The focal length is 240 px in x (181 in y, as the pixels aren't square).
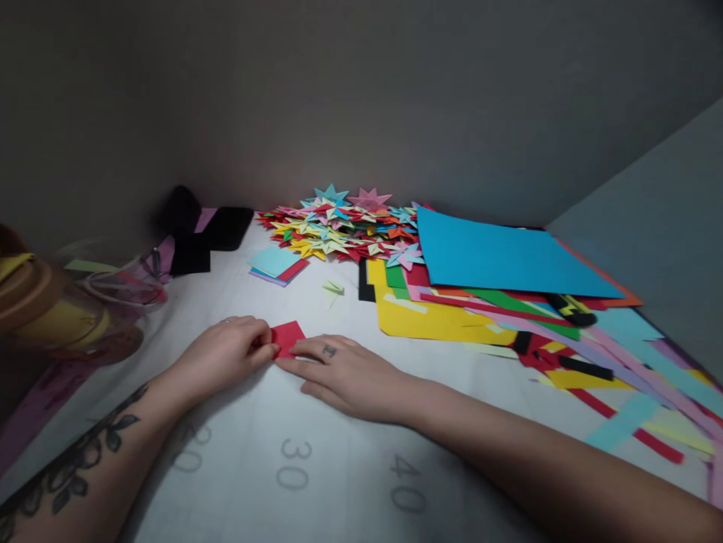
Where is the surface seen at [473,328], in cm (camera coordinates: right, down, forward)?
(14.8, 10.4, 37.9)

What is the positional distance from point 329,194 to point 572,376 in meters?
0.500

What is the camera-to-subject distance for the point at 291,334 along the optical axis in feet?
0.998

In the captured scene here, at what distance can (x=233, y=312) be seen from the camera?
0.302m

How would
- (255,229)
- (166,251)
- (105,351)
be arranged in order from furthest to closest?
(255,229) > (166,251) > (105,351)

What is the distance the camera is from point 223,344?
0.697ft

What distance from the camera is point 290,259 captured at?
39.7 centimetres

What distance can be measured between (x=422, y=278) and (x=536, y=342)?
0.177 meters

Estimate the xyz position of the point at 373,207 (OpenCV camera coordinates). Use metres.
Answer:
(0.022, -0.177, 0.516)

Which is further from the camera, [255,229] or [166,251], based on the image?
[255,229]

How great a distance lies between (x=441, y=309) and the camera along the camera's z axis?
38.6 centimetres

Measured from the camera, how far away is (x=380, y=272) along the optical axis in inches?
16.70

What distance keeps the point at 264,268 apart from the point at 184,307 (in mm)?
144

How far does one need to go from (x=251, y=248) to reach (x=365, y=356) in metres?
0.302

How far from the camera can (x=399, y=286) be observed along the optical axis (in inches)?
15.89

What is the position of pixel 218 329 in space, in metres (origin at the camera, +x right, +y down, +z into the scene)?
(-0.161, 0.089, 0.239)

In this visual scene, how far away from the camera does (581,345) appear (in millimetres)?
406

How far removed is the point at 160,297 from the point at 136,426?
209mm

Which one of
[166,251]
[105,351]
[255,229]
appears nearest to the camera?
[105,351]

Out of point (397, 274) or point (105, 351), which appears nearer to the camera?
point (105, 351)

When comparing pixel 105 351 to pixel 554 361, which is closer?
pixel 105 351

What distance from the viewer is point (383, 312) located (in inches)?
14.32

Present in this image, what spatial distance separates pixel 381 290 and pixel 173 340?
1.002 feet
